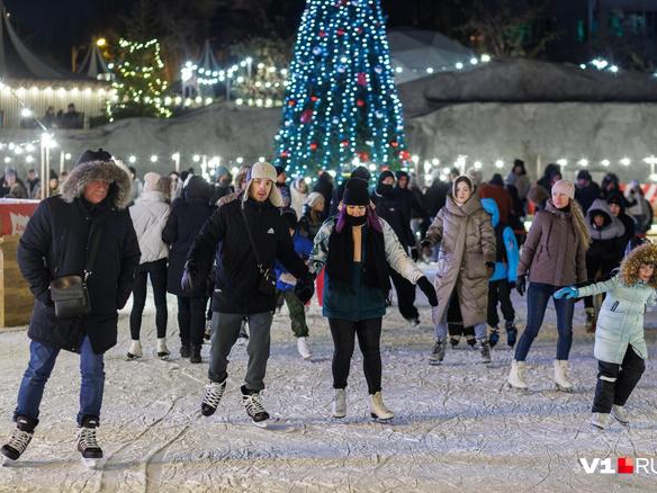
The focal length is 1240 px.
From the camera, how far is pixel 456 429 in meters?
7.43

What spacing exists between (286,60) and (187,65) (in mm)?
4780

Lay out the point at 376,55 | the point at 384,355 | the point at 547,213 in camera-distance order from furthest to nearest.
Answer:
the point at 376,55 > the point at 384,355 > the point at 547,213

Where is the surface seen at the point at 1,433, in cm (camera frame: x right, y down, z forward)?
(-189, 109, 719)

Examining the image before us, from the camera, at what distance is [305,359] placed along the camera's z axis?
10.3m

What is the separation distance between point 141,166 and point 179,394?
1105 inches

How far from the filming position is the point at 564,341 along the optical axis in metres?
9.01

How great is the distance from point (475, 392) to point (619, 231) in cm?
384

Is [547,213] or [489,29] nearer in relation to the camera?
[547,213]

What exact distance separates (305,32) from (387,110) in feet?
7.44

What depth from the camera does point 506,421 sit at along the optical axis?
769cm

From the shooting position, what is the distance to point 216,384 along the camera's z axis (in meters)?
7.68

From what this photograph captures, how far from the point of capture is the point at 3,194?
73.5 feet

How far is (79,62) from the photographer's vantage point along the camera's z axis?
2533 inches

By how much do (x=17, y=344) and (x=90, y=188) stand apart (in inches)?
208

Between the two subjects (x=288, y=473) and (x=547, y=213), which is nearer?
(x=288, y=473)

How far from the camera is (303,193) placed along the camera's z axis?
55.4ft

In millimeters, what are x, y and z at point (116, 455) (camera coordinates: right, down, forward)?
(-1135, 1117, 6642)

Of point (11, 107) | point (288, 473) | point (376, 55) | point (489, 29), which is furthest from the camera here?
point (489, 29)

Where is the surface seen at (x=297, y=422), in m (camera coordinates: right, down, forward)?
(-0.19, 1.08, 7.60)

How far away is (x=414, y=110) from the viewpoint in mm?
36597

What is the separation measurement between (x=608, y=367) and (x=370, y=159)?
17514mm

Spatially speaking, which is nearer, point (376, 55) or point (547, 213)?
point (547, 213)
